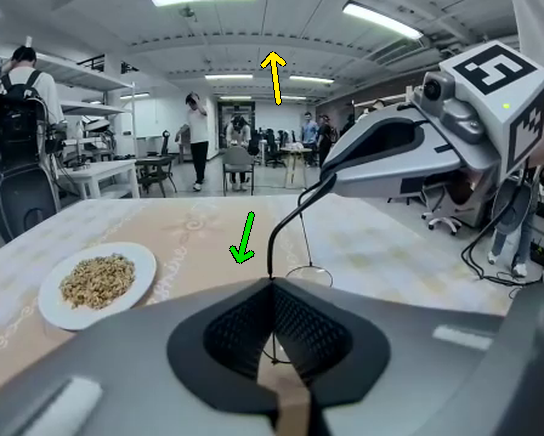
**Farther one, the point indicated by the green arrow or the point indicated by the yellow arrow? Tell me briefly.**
The point indicated by the yellow arrow, I'd say.

